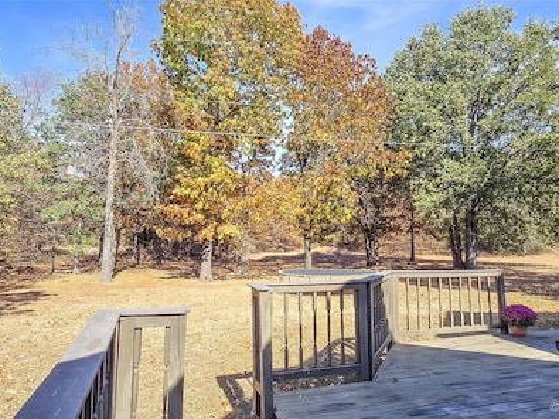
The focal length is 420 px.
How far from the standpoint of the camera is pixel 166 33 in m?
12.5

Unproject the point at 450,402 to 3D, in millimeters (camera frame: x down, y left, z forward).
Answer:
(1438, -1273, 3141)

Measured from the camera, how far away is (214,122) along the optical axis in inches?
500

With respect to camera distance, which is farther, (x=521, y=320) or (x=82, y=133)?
(x=82, y=133)

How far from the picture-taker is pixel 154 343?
19.6 ft

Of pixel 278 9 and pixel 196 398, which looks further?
pixel 278 9

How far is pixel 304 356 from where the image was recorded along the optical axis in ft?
17.7

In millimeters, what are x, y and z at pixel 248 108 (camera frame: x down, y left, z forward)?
(-3070, 950, 12734)

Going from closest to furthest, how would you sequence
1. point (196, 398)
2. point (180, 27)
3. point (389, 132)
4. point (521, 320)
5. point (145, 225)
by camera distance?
1. point (196, 398)
2. point (521, 320)
3. point (180, 27)
4. point (389, 132)
5. point (145, 225)

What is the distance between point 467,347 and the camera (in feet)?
15.7

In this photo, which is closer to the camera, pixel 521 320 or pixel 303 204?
pixel 521 320

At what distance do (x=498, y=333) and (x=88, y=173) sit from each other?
1376cm

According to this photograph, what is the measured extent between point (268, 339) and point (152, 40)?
1239 centimetres

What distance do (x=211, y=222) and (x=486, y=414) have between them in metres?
10.5

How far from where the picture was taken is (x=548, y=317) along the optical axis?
721cm

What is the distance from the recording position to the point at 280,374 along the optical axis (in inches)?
131

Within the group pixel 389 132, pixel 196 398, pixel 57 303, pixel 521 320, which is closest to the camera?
pixel 196 398

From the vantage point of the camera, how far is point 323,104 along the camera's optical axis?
13614mm

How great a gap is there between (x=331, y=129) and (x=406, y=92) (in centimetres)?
279

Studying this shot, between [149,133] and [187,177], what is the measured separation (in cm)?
247

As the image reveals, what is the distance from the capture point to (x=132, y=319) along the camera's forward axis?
102 inches

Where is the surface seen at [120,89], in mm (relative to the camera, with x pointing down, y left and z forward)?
(-3848, 5104, 13470)

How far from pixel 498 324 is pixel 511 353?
1066mm
